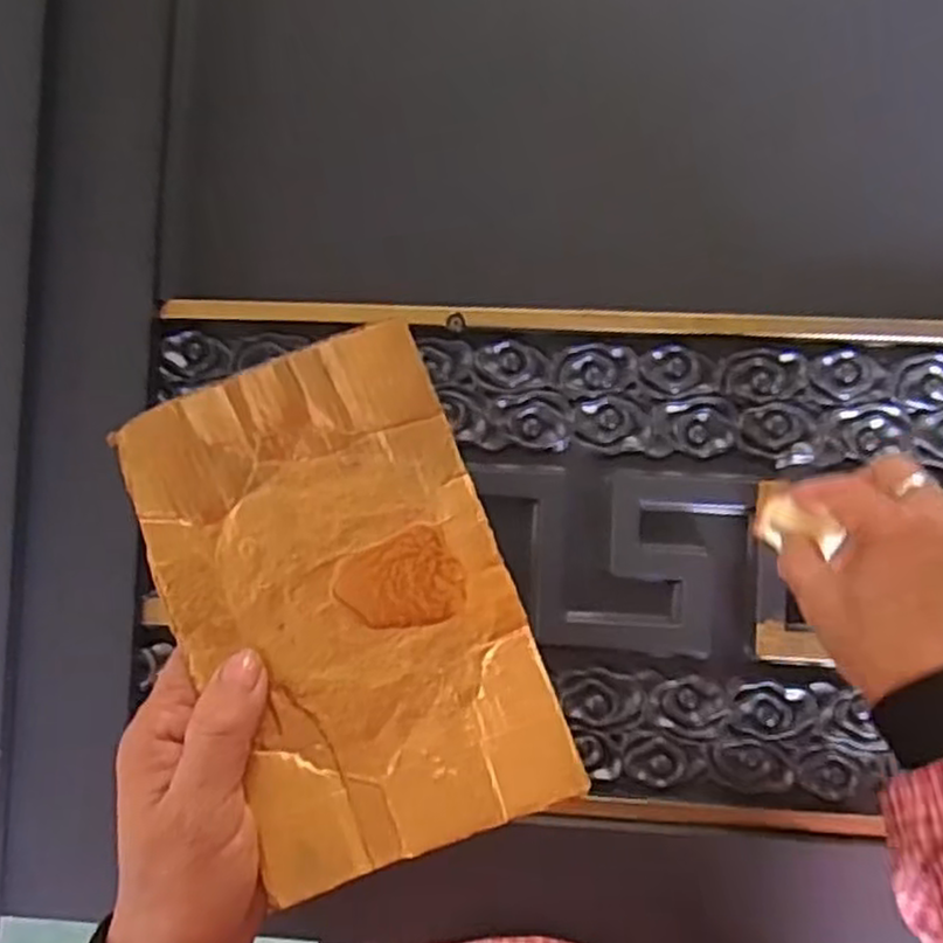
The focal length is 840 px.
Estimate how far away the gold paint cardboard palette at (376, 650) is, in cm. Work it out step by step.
Edge pixels: (250, 368), (432, 851)
Real size ≈ 17.2 cm
Size in pixels = sqrt((432 - 250)^2 + (851 - 368)^2) = 516 px
Distance = focal length * real size / size in pixels = 840 * 17.2 / 516 = 28.0 cm
